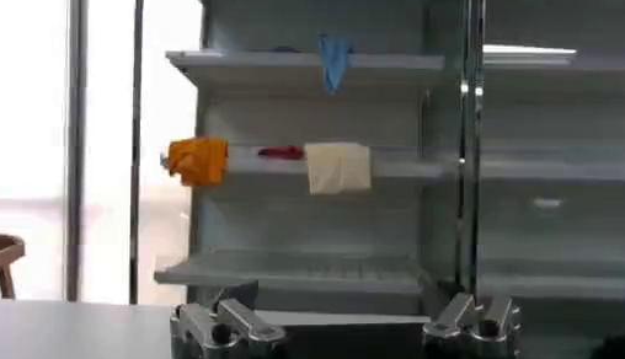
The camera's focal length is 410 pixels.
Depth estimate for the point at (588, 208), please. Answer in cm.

151.6 cm

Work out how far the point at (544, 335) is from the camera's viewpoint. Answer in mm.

1456 mm

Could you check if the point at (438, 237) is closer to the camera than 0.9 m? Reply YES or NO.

NO

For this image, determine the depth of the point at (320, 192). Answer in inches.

49.3 in

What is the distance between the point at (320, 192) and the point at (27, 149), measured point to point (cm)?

163.2 cm

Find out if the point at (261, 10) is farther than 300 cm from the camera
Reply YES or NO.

NO

